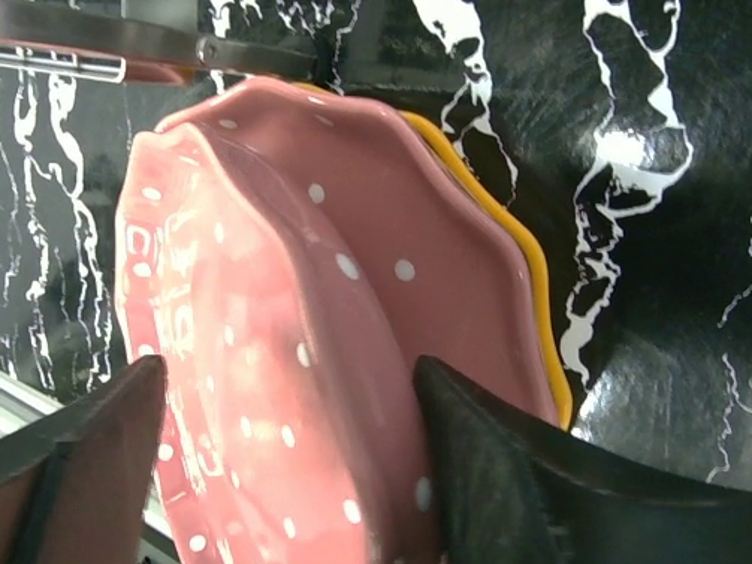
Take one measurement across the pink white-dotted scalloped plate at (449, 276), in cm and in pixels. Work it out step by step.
Actual size ≈ 12.7 cm
Opposite edges: (239, 86), (546, 372)
Size in pixels = sqrt((546 - 239)^2 + (372 - 86)^2) = 420 px
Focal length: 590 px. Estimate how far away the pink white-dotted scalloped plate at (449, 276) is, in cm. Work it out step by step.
Distance from the camera = focal length * actual size / size in pixels = 590 * 12.7 / 420 = 17.8 cm
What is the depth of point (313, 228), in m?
0.135
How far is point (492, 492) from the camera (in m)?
0.091
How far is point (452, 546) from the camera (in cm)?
11.4
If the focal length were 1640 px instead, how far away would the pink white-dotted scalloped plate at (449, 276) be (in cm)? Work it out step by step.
Distance from the camera = focal length * actual size / size in pixels = 1640 * 12.7 / 420 = 49.6 cm
